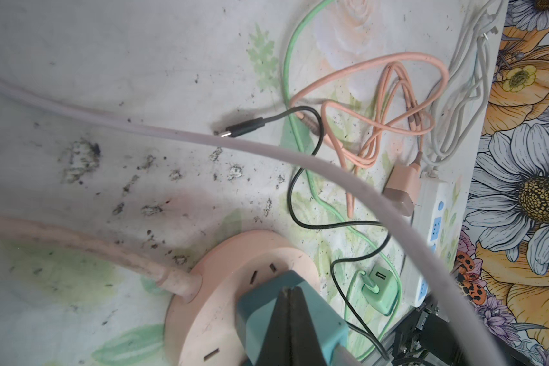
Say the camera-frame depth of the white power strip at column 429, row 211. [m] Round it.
0.32 metres.
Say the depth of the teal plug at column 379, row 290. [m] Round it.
0.26 metres.
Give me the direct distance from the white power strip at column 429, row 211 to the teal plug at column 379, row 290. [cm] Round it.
14 centimetres.
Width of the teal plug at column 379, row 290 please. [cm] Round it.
4 centimetres.
